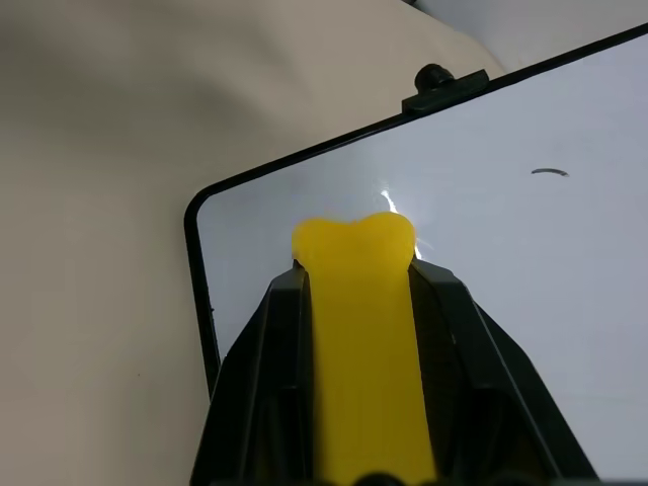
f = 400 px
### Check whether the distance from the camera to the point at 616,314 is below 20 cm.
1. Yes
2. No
1

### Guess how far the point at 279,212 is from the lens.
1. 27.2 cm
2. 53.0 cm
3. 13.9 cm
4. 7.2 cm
3

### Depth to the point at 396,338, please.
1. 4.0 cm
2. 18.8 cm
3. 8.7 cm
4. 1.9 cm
3

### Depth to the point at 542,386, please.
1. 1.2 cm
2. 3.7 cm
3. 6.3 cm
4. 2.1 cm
3

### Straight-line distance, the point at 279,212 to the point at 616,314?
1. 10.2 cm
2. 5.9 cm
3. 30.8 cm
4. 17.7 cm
1

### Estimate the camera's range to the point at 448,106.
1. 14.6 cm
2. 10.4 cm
1

